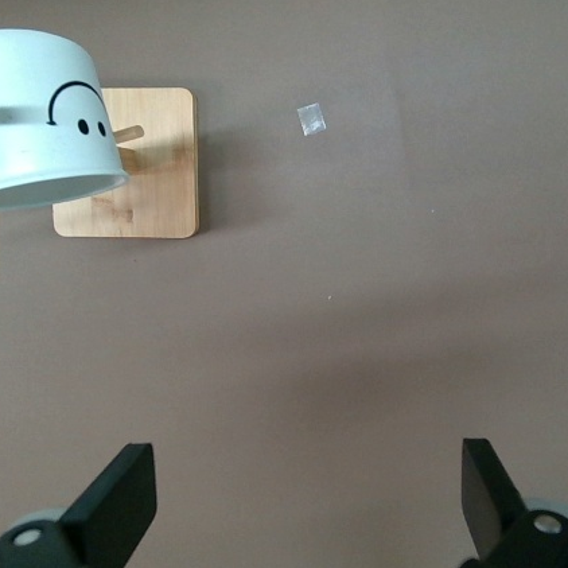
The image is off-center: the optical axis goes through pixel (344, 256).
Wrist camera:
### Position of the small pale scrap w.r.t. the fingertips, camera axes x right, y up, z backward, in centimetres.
-2.5, 20.6, -39.5

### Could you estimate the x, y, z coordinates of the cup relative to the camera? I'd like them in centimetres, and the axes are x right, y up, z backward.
-17.6, 7.3, -28.7

